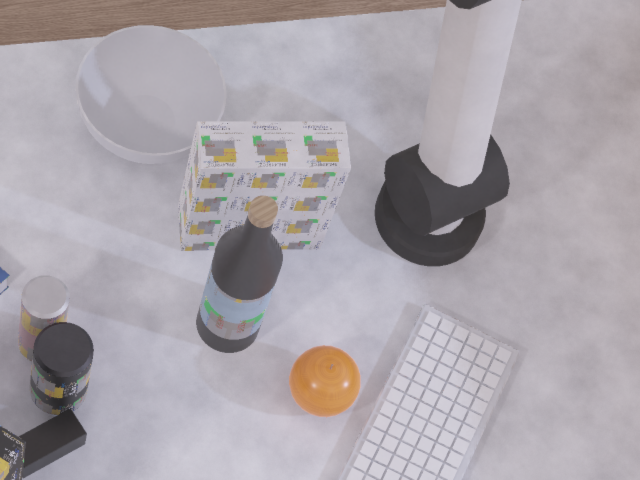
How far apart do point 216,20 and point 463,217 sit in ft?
3.529

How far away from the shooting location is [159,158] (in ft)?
7.668

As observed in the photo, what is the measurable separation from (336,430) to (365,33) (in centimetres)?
55.7

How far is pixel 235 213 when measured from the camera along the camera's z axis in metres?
2.288

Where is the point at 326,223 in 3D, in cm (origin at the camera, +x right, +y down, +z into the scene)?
(0.8, -2.0, 233.5)

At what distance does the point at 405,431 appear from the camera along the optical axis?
2294 mm

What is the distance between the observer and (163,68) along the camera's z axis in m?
2.447

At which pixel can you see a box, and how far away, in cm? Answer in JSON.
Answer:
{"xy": [52, 441], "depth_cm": 219.1}

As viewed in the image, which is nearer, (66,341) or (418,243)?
(66,341)

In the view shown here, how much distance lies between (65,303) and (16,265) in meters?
0.180

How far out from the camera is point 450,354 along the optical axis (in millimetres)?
2345

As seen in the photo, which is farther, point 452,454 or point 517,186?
point 517,186

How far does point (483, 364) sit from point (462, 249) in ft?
0.484

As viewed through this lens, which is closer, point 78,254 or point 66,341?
point 66,341

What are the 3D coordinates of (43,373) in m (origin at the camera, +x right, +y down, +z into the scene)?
(-0.304, 0.147, 2.148)

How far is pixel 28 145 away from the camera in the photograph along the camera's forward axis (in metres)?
2.394

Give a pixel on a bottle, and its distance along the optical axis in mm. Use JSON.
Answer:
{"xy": [241, 280], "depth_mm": 2147}

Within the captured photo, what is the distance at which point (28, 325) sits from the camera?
218.4 centimetres

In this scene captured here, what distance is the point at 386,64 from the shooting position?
8.319ft
